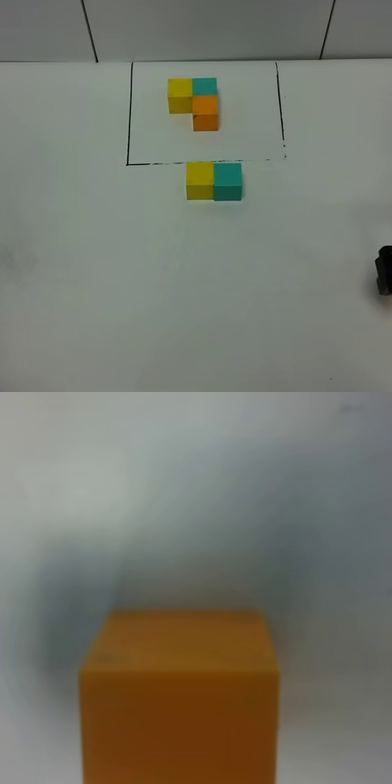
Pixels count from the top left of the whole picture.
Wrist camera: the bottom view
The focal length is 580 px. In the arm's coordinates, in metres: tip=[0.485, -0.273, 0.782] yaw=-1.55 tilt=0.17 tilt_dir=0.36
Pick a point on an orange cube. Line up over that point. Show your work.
Orange cube: pixel (179, 716)
Where the gripper would land: (180, 743)
Error right in the picture ~ 0.000 m
Error up in the picture ~ 0.007 m
Picture right, in the arm's axes = (cos(yaw), sin(yaw)) = (cos(-1.55), sin(-1.55)) = (0.021, -1.000)
Picture up, in the arm's axes = (-sin(yaw), cos(yaw)) = (1.000, 0.021)
Move = error right * picture right + error up * picture up = 0.000 * (0.021, -1.000) + 0.007 * (1.000, 0.021) = (0.007, 0.000) m
Goal = tip + move = (0.485, -0.273) + (0.007, 0.000) = (0.492, -0.273) m
Length of the move = sqrt(0.007**2 + 0.000**2) = 0.007 m
Lined up before moving (within 0.02 m)? 0.007 < 0.02, so yes
